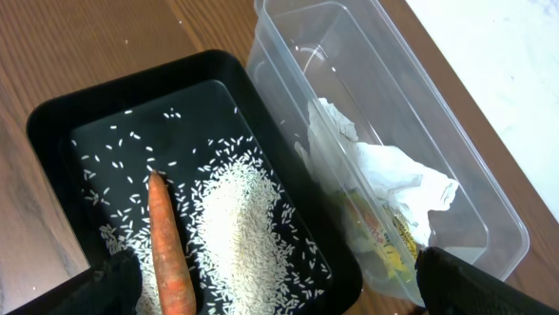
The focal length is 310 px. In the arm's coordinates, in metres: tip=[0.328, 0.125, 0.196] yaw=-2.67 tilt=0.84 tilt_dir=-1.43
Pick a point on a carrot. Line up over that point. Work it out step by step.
Carrot: pixel (174, 284)
Spot straight below the gripper: (199, 262)
Error right in the image ~ -0.021 m
Error up in the image ~ -0.016 m
Image right, in the arm's axes = (cos(yaw), sin(yaw)) = (cos(-2.67), sin(-2.67)) = (-0.891, -0.454)
Image up, in the arm's axes = (-sin(yaw), cos(yaw)) = (0.454, -0.891)
Move = error right * image right + error up * image up = -0.021 * (-0.891, -0.454) + (-0.016) * (0.454, -0.891) = (0.011, 0.024) m
Goal = tip + move = (0.328, 0.125) + (0.011, 0.024) = (0.339, 0.149) m
Length of the move = sqrt(0.011**2 + 0.024**2) = 0.026 m
Lined up to begin with (within 0.02 m)? 0.026 >= 0.02, so no
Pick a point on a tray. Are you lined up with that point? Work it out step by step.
Tray: pixel (163, 113)
Spot straight below the gripper: (199, 262)
Error right in the image ~ -0.046 m
Error up in the image ~ 0.140 m
Image right, in the arm's axes = (cos(yaw), sin(yaw)) = (cos(-2.67), sin(-2.67)) = (-0.891, -0.454)
Image up, in the arm's axes = (-sin(yaw), cos(yaw)) = (0.454, -0.891)
Move = error right * image right + error up * image up = -0.046 * (-0.891, -0.454) + 0.140 * (0.454, -0.891) = (0.105, -0.104) m
Goal = tip + move = (0.328, 0.125) + (0.105, -0.104) = (0.433, 0.021) m
Length of the move = sqrt(0.105**2 + (-0.104)**2) = 0.148 m
Lined up (within 0.02 m)? 0.148 >= 0.02, so no
